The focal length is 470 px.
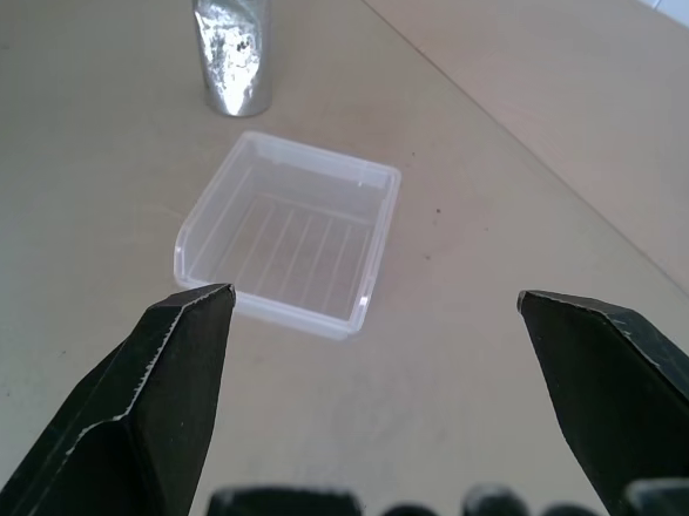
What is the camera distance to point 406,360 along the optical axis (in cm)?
25.5

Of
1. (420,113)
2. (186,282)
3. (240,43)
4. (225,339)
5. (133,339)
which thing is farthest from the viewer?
(420,113)

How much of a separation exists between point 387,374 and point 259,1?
253 millimetres

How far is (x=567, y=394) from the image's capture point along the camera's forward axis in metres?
0.086

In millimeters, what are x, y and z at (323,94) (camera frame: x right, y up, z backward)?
(-18, 142, -402)

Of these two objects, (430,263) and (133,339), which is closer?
(133,339)

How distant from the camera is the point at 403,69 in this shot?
1.464ft

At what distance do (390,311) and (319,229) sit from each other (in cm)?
7.5

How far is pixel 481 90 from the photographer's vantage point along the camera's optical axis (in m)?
0.442

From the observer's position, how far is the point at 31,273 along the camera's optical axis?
0.847 feet

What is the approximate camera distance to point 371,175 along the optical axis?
28.8 cm

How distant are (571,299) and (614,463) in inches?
1.17

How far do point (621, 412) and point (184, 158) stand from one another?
31.9 centimetres

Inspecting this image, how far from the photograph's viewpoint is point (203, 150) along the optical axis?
340mm

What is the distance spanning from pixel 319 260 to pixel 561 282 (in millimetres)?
159

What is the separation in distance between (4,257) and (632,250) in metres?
0.406

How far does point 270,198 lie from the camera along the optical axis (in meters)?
0.318

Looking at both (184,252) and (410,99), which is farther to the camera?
(410,99)

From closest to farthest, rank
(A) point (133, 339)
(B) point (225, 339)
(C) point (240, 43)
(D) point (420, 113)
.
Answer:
(A) point (133, 339) → (B) point (225, 339) → (C) point (240, 43) → (D) point (420, 113)

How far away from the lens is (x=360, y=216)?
1.035 feet

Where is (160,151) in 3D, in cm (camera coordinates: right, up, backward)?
(-13.2, 7.6, -33.2)

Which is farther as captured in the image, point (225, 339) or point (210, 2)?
point (210, 2)

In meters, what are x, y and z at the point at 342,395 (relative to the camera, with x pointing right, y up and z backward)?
(-0.001, -0.070, -0.238)
